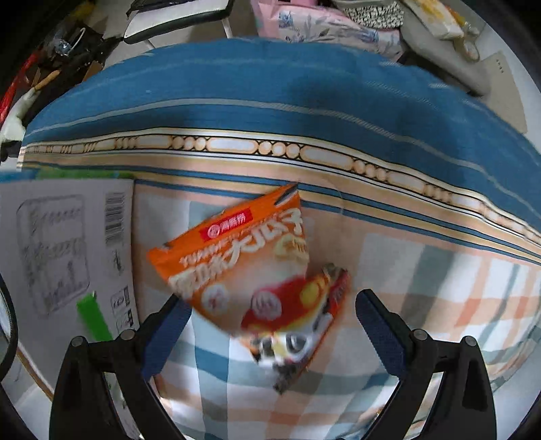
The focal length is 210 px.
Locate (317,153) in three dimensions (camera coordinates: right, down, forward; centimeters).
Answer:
(2.2, -3.8, 9.6)

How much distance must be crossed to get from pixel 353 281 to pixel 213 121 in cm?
11.4

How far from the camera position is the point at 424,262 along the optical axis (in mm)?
97

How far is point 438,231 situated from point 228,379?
0.570 feet

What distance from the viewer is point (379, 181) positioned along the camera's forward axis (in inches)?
3.74

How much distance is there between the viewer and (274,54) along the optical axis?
9.1 centimetres

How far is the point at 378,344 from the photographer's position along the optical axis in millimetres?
75

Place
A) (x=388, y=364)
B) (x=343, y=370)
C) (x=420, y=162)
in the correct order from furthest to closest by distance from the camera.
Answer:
(x=343, y=370)
(x=420, y=162)
(x=388, y=364)

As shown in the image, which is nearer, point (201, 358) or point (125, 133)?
point (125, 133)

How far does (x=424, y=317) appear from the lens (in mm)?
102

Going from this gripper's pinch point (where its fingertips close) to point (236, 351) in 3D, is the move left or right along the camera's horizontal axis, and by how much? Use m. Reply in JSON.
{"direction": "left", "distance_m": 0.023}

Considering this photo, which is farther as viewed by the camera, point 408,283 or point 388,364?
point 408,283

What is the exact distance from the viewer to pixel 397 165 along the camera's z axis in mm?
93

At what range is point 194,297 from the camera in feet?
0.29

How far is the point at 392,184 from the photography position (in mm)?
94

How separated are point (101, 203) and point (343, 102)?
0.488 ft

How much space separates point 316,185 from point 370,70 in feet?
0.28

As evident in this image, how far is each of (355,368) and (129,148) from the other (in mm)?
213

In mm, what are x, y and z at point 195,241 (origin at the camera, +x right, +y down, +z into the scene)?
(-35, 5, 90)

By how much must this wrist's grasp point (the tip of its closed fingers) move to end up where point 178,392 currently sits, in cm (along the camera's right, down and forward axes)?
(-8.7, 11.5, 0.4)

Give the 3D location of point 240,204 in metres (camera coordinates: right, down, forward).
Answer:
(-0.016, -0.013, 0.101)

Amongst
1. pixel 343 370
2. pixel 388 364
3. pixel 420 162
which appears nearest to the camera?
pixel 388 364

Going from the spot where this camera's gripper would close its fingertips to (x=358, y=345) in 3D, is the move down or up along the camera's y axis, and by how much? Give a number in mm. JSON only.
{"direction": "down", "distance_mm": 38}

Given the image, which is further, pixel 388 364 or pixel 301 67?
pixel 301 67

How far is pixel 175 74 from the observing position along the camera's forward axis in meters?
0.09

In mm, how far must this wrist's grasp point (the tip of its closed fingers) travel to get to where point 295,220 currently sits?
52

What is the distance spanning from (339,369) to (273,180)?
12.9cm
